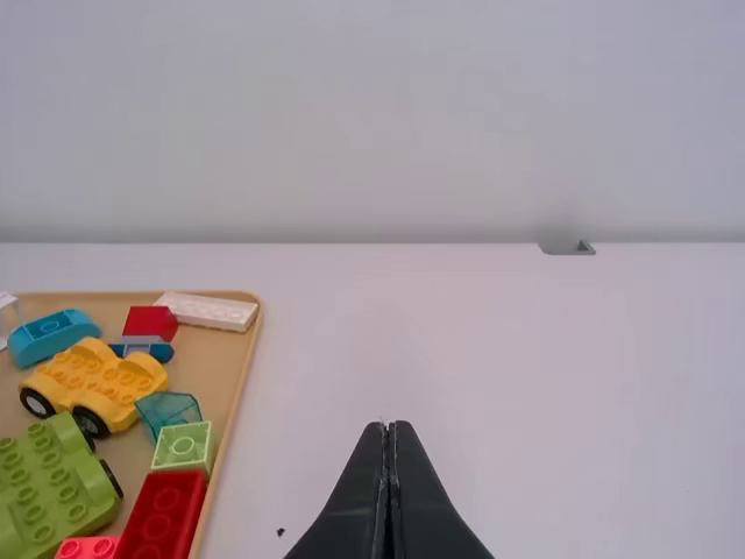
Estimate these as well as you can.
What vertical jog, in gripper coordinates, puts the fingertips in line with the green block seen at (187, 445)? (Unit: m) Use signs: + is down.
0.146
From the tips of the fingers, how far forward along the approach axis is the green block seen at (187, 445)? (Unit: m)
0.143
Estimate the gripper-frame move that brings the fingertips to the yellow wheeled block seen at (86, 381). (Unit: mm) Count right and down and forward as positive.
[-217, 136, 194]
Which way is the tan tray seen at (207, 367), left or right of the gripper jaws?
left
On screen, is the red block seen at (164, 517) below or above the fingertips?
Below
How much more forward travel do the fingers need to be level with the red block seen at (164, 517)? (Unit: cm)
9.3
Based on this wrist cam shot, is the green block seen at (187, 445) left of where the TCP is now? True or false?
True
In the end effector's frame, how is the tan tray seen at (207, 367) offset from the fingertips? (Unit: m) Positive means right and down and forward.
[-0.145, 0.155, 0.237]
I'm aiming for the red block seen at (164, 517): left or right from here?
left
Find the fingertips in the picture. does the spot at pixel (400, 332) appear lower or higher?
Higher
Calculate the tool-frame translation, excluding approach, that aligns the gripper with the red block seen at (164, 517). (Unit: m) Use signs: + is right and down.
[-0.119, 0.148]
